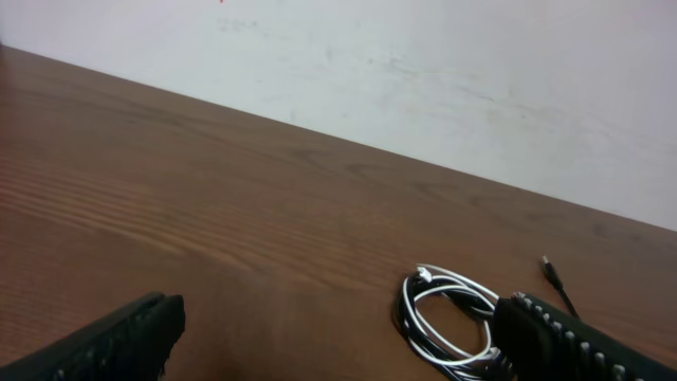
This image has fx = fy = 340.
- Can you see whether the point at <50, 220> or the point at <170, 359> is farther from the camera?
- The point at <50, 220>.
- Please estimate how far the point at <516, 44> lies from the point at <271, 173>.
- Around 41.7 centimeters.
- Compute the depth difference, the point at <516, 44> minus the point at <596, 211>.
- Around -14.0 centimeters.
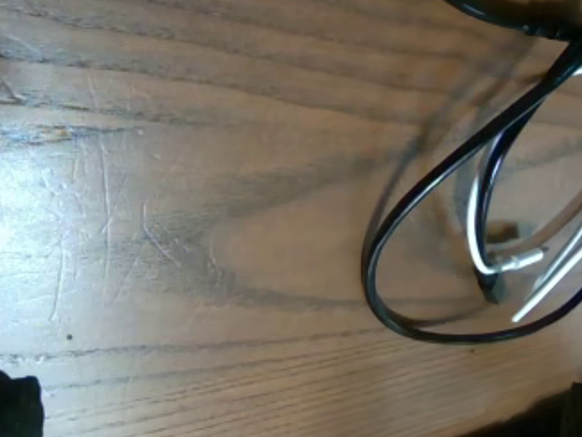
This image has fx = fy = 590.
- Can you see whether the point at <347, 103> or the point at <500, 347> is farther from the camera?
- The point at <500, 347>.
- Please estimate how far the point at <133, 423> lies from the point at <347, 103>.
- Around 12.9 centimeters.
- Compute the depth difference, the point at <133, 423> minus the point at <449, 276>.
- Around -4.1 centimeters.
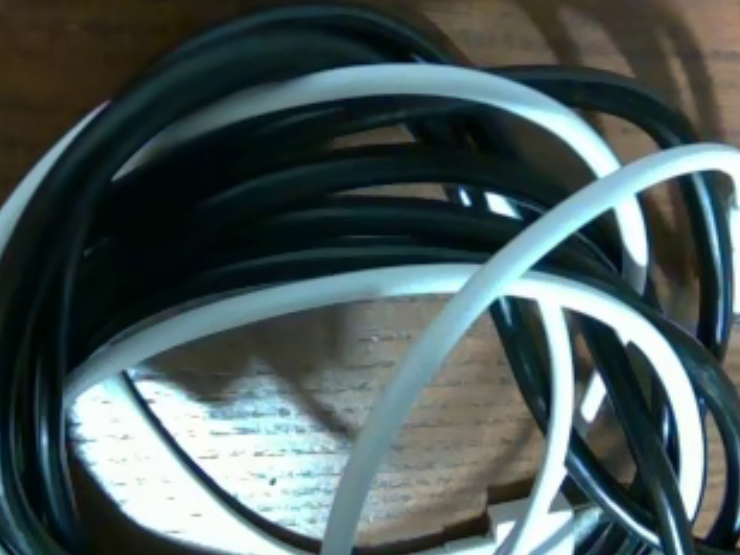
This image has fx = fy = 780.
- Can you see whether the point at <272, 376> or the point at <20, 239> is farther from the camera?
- The point at <272, 376>.
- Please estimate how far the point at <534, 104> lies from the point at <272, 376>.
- Around 4.9 centimeters.
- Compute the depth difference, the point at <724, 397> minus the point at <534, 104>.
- Around 2.2 centimeters.
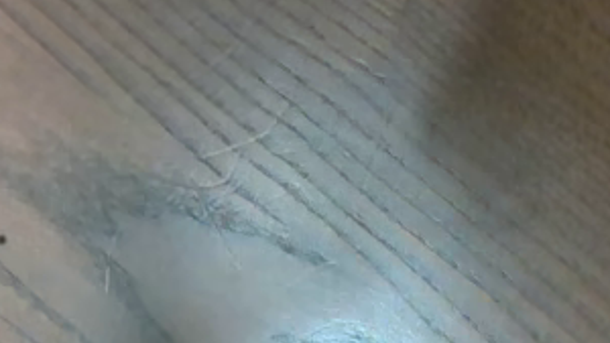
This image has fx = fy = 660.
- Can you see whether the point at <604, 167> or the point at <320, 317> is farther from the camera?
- The point at <320, 317>.
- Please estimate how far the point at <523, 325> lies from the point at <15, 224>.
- Around 16.7 centimeters.
